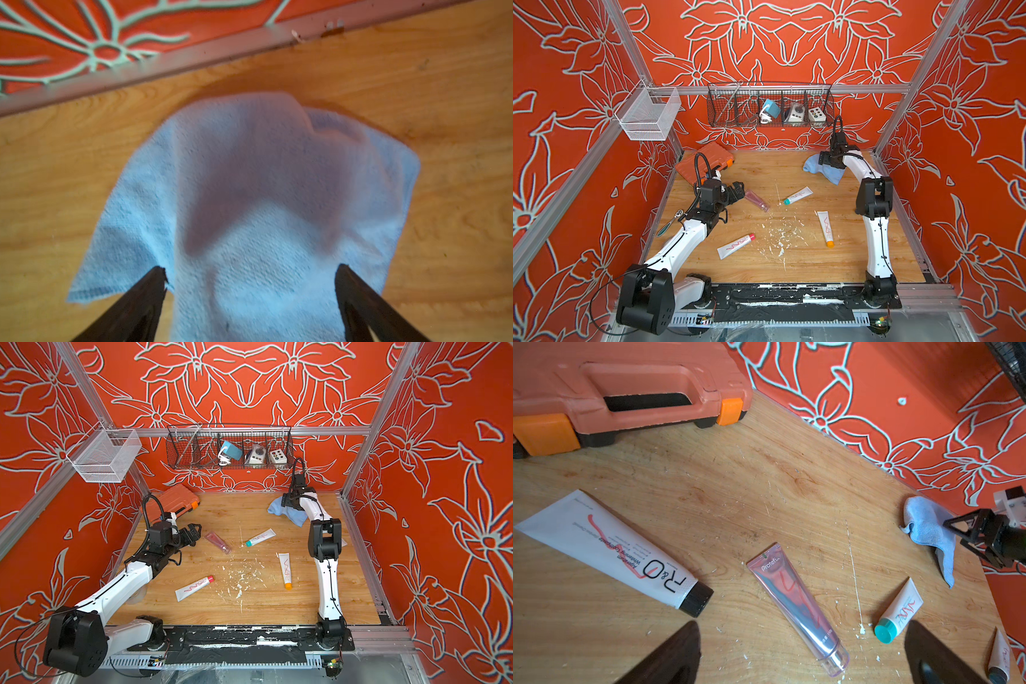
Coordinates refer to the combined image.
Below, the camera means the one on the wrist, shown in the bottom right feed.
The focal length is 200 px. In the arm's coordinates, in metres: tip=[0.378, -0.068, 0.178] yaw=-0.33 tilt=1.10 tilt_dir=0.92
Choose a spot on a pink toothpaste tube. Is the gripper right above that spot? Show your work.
Pink toothpaste tube: pixel (798, 609)
Spot straight below the gripper: (720, 639)
Offset right in the picture ≈ 0.081 m
Offset up in the picture ≈ 0.030 m
Picture right, in the arm's axes = (cos(yaw), sin(yaw)) = (cos(-0.33), sin(-0.33)) = (0.946, -0.324)
Picture up, in the arm's axes = (-sin(yaw), cos(yaw)) = (0.324, 0.946)
Move = offset right × picture right + offset up × picture up = 0.081 × (0.946, -0.324) + 0.030 × (0.324, 0.946) = (0.086, 0.002) m
New position = tip + move = (0.378, -0.068) + (0.086, 0.002) = (0.464, -0.066) m
Distance to move = √(0.086² + 0.002²) = 0.086 m
Lined up (within 0.02 m)? 0.086 ≥ 0.02, so no
